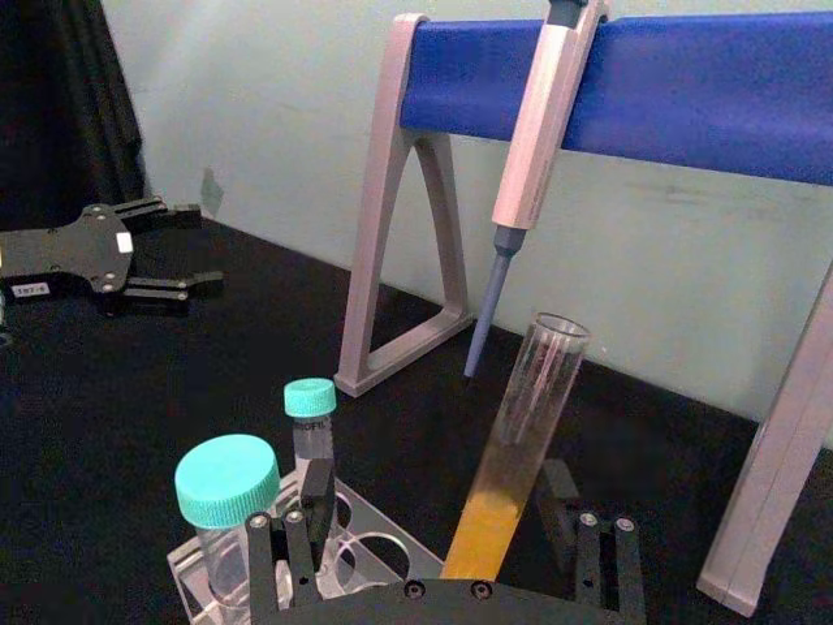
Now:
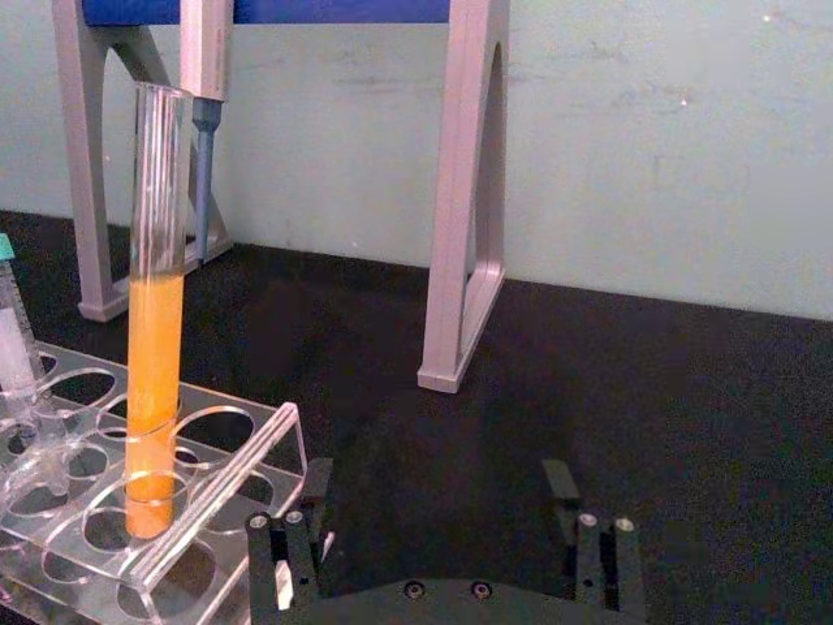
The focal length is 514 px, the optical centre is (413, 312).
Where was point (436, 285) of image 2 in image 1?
[750, 488]
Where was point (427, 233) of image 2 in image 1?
[698, 360]
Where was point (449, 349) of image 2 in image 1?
[749, 564]
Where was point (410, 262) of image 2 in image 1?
[661, 383]
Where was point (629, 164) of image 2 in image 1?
out of view
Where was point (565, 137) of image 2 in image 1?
out of view
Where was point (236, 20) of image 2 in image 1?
[564, 146]
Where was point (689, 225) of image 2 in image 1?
out of view
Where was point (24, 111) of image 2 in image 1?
[308, 162]
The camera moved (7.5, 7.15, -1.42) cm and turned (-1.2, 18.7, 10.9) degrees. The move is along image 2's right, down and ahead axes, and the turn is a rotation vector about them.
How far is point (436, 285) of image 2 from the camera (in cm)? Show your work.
Same point in image 1: (750, 488)
Lens distortion: small
Corrected for the turn = (750, 488) rotated by (1.2, -18.7, -10.9) degrees = (567, 410)
Disparity in x = 567 - 436 = 131 px
Pixels from centre = 567 - 413 = 154 px
Depth = (focal length * move right - pixels from centre * move ahead) / disparity = (514 * 7.5 - 154 * (-1.42)) / 131 = (3855 - (-218.68)) / 131 = 4073.68 / 131 = 31.1 cm
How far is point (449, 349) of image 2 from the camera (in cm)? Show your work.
Same point in image 1: (749, 564)
Lens distortion: small
Corrected for the turn = (749, 564) rotated by (1.2, -18.7, -10.9) degrees = (577, 472)
Disparity in x = 577 - 449 = 128 px
Pixels from centre = 577 - 413 = 164 px
Depth = (focal length * move right - pixels from centre * move ahead) / disparity = (514 * 7.5 - 164 * (-1.42)) / 128 = (3855 - (-232.88)) / 128 = 4087.88 / 128 = 31.9 cm
